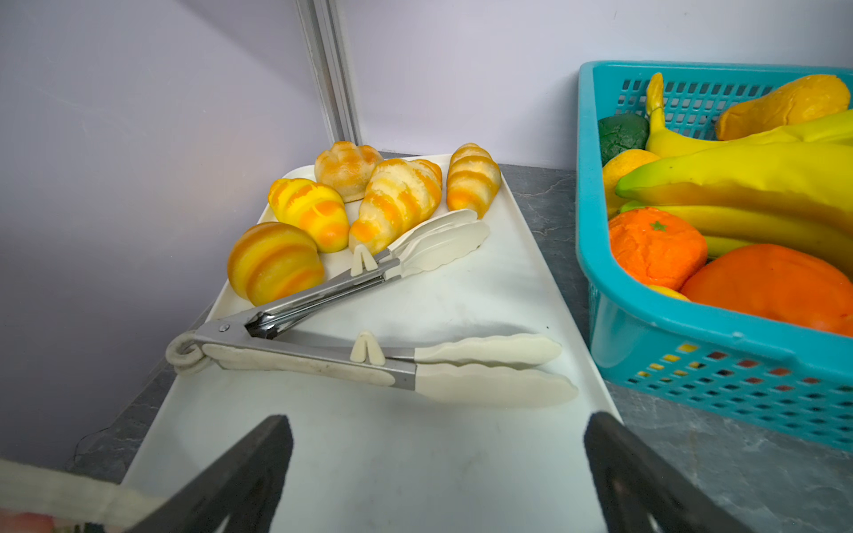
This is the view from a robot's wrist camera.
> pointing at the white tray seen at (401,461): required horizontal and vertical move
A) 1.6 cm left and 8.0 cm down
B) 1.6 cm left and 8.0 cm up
A
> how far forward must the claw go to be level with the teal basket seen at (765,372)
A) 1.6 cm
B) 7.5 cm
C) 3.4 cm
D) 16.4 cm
C
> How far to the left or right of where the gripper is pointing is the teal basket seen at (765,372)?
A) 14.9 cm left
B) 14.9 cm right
B
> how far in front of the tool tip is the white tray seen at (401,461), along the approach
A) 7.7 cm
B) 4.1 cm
B
